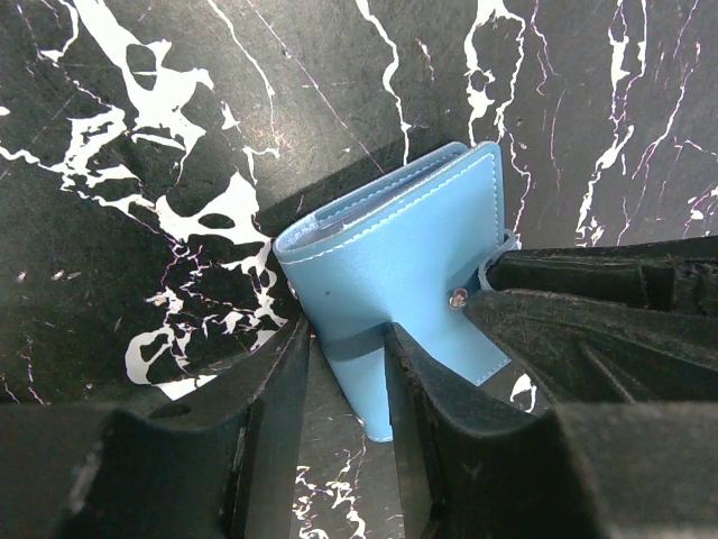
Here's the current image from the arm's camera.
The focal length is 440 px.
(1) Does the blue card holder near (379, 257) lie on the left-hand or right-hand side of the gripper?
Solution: right
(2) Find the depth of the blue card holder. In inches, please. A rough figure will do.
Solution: ~5 in
